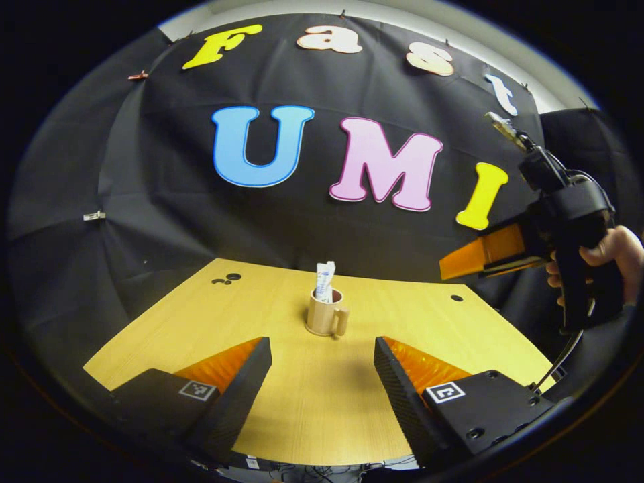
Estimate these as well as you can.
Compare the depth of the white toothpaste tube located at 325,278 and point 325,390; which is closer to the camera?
Point 325,390
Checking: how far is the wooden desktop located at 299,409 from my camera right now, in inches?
9.5 inches
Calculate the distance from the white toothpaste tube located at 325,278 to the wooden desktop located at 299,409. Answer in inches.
12.3 inches
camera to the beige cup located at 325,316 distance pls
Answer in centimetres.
44.4 centimetres
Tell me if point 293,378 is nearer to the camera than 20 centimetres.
No
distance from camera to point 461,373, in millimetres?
78 millimetres
